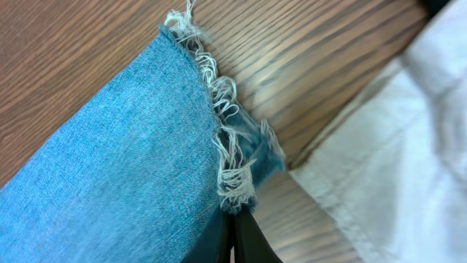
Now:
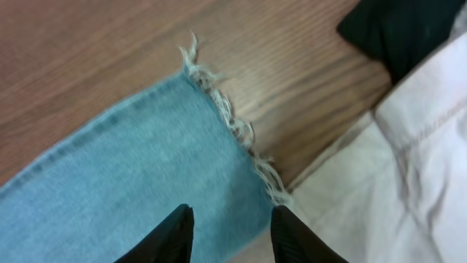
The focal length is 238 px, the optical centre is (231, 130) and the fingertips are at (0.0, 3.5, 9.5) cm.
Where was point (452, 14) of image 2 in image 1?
out of view
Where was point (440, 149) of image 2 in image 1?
out of view
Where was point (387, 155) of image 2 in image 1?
[419, 105]
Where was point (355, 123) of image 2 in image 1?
[382, 72]
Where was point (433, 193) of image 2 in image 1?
out of view
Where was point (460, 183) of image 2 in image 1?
out of view
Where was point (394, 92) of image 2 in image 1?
[430, 28]
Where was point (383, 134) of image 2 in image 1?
[415, 81]
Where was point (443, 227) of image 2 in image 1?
out of view
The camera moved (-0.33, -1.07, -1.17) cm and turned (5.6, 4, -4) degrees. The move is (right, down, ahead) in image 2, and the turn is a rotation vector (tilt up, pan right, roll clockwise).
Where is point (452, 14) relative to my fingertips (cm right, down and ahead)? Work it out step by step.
Same point in image 1: out of view, so can't triangulate
Depth by eye ≈ 13.4 cm
Right of the camera ≈ 12.6 cm
Down from the camera ≈ -6.6 cm
Offset = (right, down, depth) - fingertips = (12.6, -6.6, 13.4) - (0.0, 3.5, 9.5) = (12.6, -10.1, 3.9) cm
If I closed now, would that point be between the fingertips? no
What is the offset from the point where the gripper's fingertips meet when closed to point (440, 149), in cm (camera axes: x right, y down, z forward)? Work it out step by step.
Same point in image 1: out of view, so can't triangulate
Depth by eye ≈ 12.8 cm
Right of the camera ≈ 11.4 cm
Down from the camera ≈ 1.0 cm
Offset = (right, down, depth) - fingertips = (11.4, 1.0, 12.8) - (0.0, 3.5, 9.5) = (11.4, -2.5, 3.3) cm
If I closed now, would that point be between the fingertips? no
